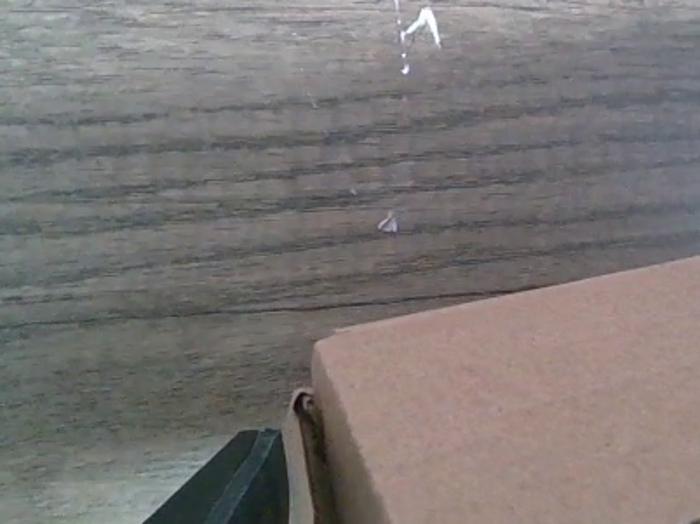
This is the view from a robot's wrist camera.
the box at column 495, row 448 horizontal offset from tool tip: Right by 0.9cm
the box at column 495, row 448 depth (from camera): 6.9cm
